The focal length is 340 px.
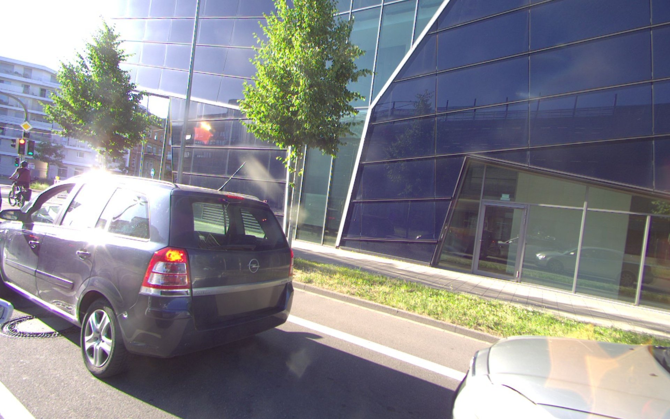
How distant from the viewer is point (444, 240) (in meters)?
11.5

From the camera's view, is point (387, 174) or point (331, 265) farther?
point (387, 174)

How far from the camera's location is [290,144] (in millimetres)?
8118

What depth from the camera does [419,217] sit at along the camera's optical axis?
11.6 metres

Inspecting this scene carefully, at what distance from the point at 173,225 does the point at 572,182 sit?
10.6 metres

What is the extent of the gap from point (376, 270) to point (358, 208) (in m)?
3.59

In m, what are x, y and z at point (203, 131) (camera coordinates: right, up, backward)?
(-6.80, 4.31, -17.61)

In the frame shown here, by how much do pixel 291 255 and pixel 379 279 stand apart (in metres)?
4.83

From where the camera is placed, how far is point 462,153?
428 inches

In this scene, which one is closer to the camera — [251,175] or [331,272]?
[331,272]

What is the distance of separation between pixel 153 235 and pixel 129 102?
12988mm

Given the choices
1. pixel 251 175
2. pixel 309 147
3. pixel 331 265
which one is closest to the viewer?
pixel 309 147

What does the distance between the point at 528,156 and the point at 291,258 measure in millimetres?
8987

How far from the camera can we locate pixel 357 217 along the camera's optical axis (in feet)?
41.8

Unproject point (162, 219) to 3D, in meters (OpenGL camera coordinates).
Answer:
(-1.38, -0.01, -2.72)

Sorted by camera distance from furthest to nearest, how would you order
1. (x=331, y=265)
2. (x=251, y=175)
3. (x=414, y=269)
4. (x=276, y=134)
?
(x=251, y=175)
(x=414, y=269)
(x=331, y=265)
(x=276, y=134)

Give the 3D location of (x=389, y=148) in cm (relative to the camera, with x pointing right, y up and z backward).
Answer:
(186, 242, -1221)

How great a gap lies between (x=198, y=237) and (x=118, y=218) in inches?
30.2

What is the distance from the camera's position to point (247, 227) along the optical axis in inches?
126

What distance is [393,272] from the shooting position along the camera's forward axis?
949cm

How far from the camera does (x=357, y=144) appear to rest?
12908mm

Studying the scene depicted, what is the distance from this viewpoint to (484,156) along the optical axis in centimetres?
1051

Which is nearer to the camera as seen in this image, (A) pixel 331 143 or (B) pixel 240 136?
(A) pixel 331 143
